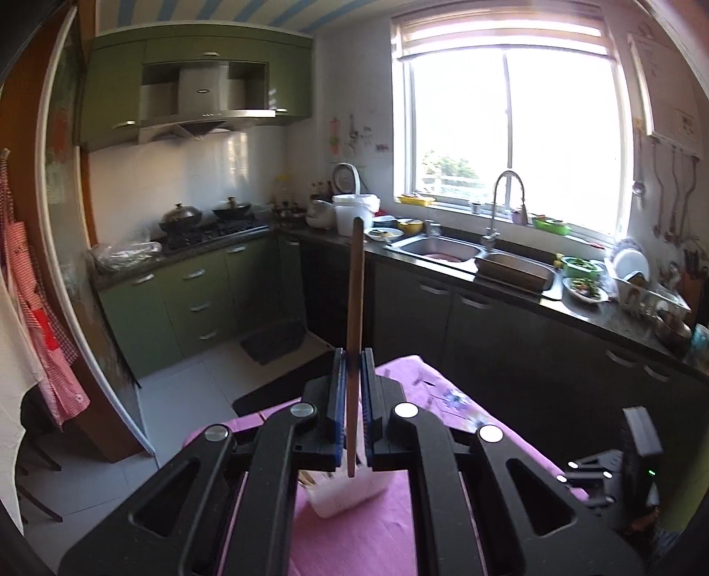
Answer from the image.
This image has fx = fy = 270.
1. What's the distance from my viewpoint to the spot at column 449, row 336 (m)?
The spot at column 449, row 336 sits about 1.06 metres away.
2. Distance from the spot at column 170, row 184 to the white utensil holder at column 341, row 494 (m)?
About 2.12 metres apart.
3. depth from camera for the white utensil holder at column 341, row 494
I need it in m.
It's 0.29 metres away.
4. What is the distance between the spot at column 515, row 169 and the spot at column 293, row 328, measured point to point (m)?
I'd say 1.85 metres.
5. How much farther from the camera is the spot at column 293, row 328 than the spot at column 328, row 512 (m)?
The spot at column 293, row 328 is 1.74 metres farther back.
6. Depth comparison between the spot at column 515, row 169 and the spot at column 262, row 317: which is farther?
That would be the spot at column 262, row 317.
